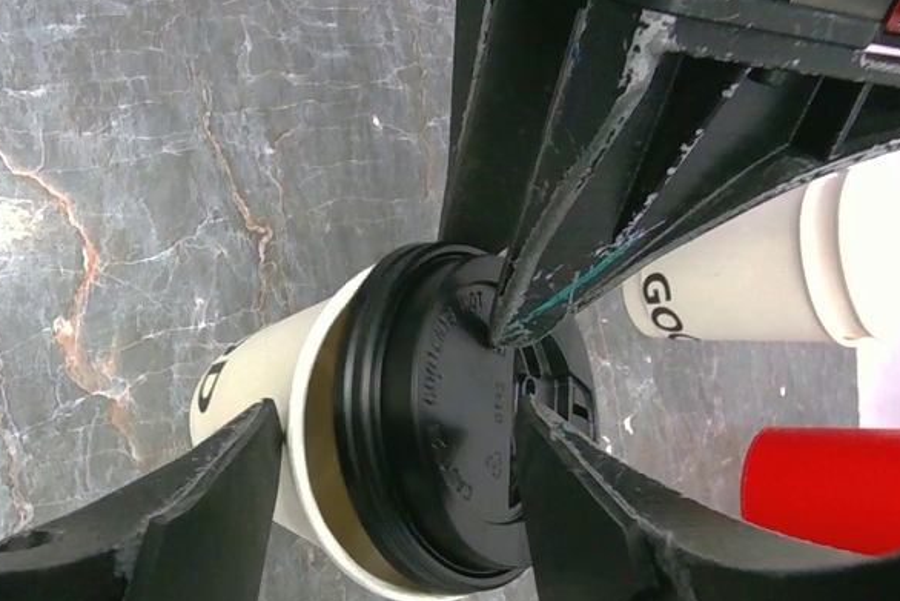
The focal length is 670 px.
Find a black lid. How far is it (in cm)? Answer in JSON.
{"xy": [427, 385], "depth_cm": 15.2}
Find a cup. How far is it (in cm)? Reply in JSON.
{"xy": [797, 275], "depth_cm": 31.1}
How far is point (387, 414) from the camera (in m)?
0.147
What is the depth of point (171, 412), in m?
0.238
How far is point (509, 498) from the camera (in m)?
0.165
